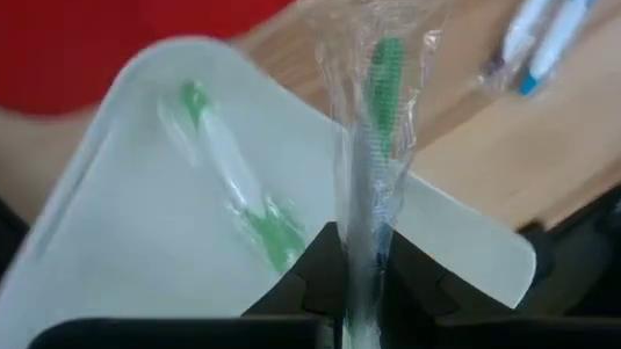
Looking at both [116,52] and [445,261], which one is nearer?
[116,52]

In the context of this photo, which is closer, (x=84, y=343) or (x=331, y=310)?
(x=84, y=343)

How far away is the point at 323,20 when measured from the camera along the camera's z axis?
18.9 cm

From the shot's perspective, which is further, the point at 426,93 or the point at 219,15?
the point at 426,93

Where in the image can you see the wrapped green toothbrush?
(358, 245)

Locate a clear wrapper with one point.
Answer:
[373,130]

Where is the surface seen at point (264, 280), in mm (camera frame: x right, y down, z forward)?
(-27, 62, 222)

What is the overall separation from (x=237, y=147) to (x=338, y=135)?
0.180ft

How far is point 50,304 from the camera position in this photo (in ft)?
0.638

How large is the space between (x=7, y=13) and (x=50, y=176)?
0.231ft

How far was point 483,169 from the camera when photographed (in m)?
0.251

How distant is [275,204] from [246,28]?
0.304 ft

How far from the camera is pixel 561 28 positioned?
0.220 metres

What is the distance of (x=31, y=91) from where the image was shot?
164 mm

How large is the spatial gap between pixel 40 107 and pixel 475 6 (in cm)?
22.7

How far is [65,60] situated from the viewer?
162mm

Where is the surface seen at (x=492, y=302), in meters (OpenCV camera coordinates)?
(0.031, 0.022, 0.063)

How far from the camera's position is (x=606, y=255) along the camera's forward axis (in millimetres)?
317

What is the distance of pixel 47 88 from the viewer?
165 millimetres
